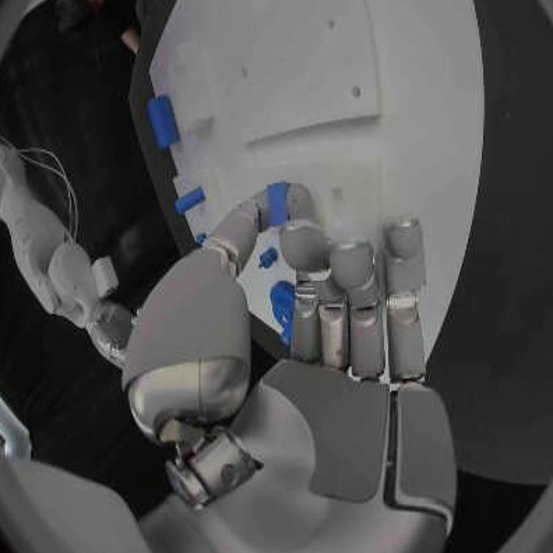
(1) Which is at a greater distance from the camera, the surface at <193, 143> or the surface at <444, 359>?
Solution: The surface at <193, 143>.
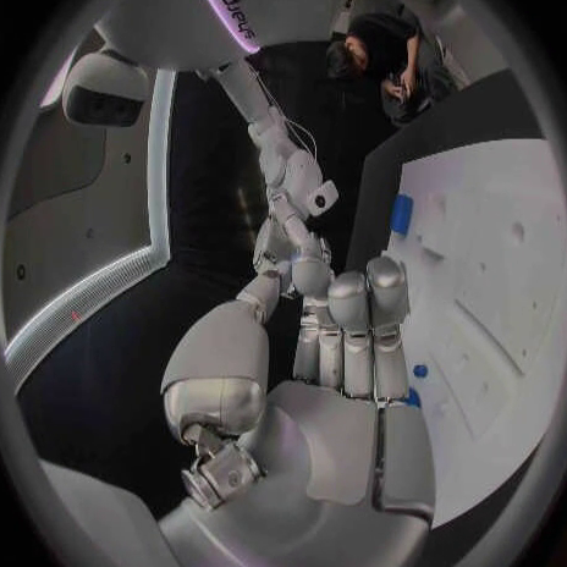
(2) Which is at a greater distance from the camera, the surface at <424, 232> or the surface at <199, 236>?
Solution: The surface at <199, 236>.
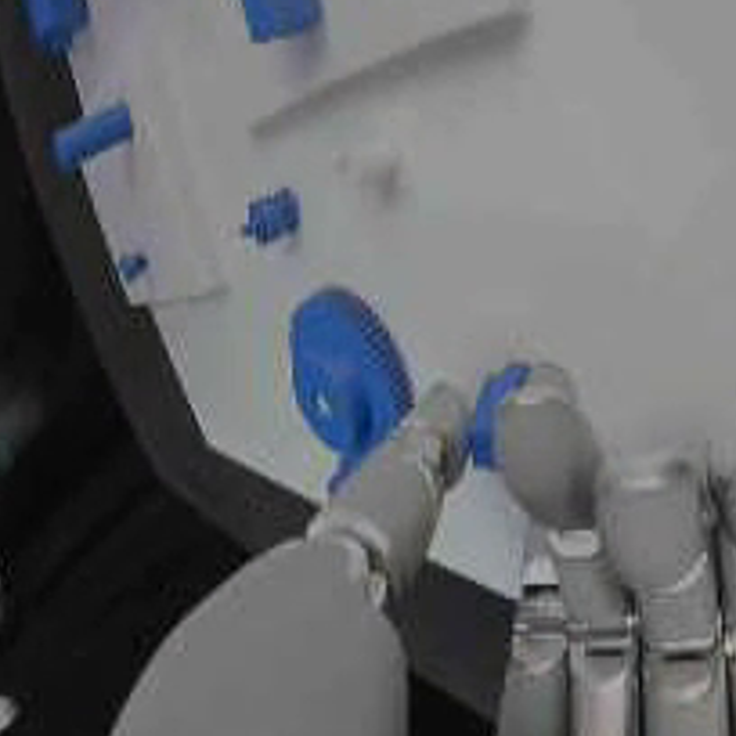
(3) Which is at a greater distance from the camera, the surface at <189, 485> or the surface at <723, 189>?
Solution: The surface at <189, 485>.
